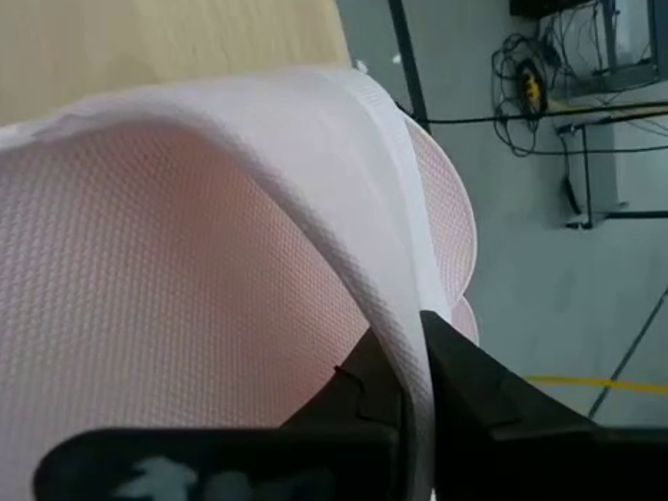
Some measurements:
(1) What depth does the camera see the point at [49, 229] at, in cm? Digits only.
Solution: 9.7
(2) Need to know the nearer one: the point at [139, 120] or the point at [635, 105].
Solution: point at [139, 120]
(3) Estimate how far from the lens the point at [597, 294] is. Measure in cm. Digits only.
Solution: 267.9
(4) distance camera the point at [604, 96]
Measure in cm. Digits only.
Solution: 223.8
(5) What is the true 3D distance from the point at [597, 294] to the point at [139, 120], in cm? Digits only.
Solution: 307.9
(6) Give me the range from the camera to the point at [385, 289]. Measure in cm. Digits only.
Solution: 7.3
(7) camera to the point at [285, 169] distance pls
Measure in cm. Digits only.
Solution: 7.1
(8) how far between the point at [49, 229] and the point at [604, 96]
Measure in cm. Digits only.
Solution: 268.4
